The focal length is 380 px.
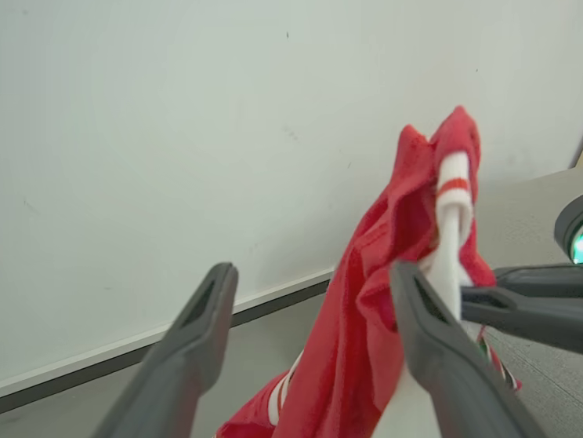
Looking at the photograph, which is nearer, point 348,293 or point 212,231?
point 348,293

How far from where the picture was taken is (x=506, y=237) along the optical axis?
595mm

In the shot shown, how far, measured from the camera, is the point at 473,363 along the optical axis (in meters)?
0.070

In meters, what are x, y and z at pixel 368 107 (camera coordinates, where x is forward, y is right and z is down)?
(0.812, 0.163, -0.233)

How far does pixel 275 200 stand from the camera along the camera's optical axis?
2.572 feet

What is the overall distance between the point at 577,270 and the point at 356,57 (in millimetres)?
674

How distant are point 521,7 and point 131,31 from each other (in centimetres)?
93.5

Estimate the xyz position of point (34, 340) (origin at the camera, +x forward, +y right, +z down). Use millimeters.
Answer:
(626, -428, 202)

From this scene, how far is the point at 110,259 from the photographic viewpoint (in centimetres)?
64.3

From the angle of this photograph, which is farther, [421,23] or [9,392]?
[421,23]

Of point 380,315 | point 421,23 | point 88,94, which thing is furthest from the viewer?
point 421,23

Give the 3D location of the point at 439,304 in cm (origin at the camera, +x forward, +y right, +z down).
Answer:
(8.6, 3.5, 2.0)

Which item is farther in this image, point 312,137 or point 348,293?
point 312,137

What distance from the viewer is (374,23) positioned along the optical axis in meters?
0.729

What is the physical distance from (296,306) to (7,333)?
0.587 m

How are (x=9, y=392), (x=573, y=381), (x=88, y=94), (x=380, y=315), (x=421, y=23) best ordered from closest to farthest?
(x=380, y=315), (x=573, y=381), (x=88, y=94), (x=9, y=392), (x=421, y=23)

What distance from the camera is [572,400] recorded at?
1.243 ft

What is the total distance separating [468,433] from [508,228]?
2.136ft

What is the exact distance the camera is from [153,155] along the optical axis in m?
0.612

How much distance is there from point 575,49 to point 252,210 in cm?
119.9

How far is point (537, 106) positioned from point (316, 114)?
89.2 cm

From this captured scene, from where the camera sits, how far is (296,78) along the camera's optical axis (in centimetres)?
69.0

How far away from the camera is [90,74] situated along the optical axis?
520mm
